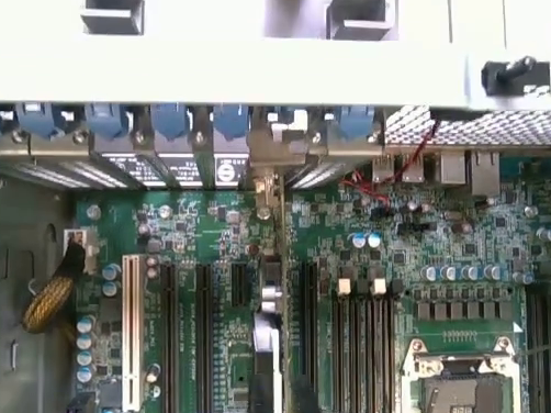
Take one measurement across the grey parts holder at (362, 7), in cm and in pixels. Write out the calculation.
True span ≈ 4.3 cm
Edge pixels: (327, 8), (395, 8)
Span in pixels = 395 - 327 = 68 px
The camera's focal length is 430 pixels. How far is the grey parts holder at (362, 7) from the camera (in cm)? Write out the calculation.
Distance from the camera = focal length · true span / span in pixels = 430 · 4.3 / 68 = 27.2 cm
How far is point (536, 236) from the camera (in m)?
0.272
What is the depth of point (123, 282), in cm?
24.1
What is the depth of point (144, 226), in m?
0.248
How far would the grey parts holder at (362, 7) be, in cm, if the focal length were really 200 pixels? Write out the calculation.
Distance from the camera = focal length · true span / span in pixels = 200 · 4.3 / 68 = 12.6 cm
